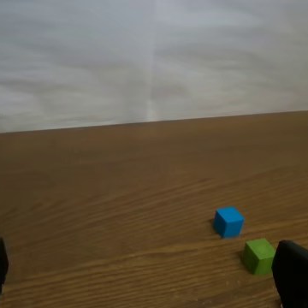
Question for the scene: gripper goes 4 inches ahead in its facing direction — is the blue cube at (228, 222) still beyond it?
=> Yes
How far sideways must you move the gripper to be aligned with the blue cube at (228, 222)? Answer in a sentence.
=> The lateral shift required before the jaws line up with the blue cube at (228, 222) is 0.101 meters right.
